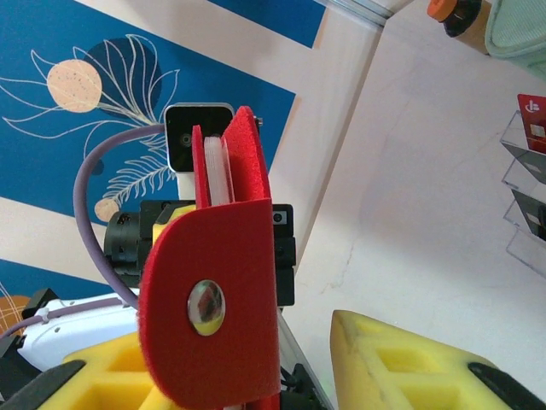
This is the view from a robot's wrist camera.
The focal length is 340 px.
From the credit cards at (532,115) to the spot at pixel (366,147) it is forty-three centimetres.
In this image, the depth of the spot at pixel (263,119) is roughly seventy-six centimetres.
Relative to the camera, the spot at pixel (525,64) sits at a depth of twenty-eight centimetres.
In camera coordinates, the spot at pixel (135,243) has a depth of twenty-seven centimetres.
The Euclidean distance from the spot at pixel (31,288) to the spot at pixel (415,292) measures seventy-five centimetres.
A straight line from the spot at pixel (525,64) to the spot at pixel (135,243) would be thirty-five centimetres long.
In this image, the depth of the spot at pixel (415,292) is roughly forty centimetres.
